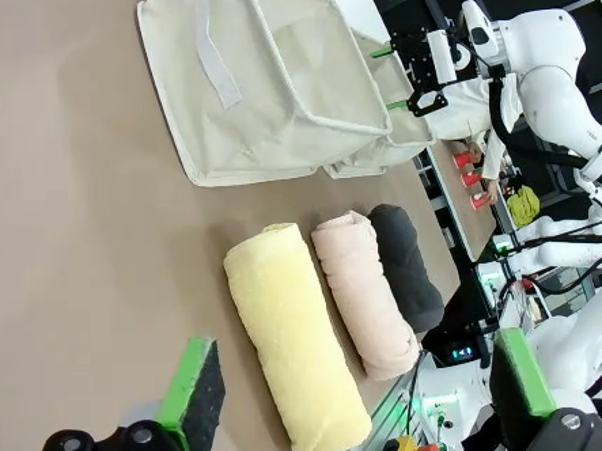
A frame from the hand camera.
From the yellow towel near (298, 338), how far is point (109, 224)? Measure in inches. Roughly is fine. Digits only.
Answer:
7
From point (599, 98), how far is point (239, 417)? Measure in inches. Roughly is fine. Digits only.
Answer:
191
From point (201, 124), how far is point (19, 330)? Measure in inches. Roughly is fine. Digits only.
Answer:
10
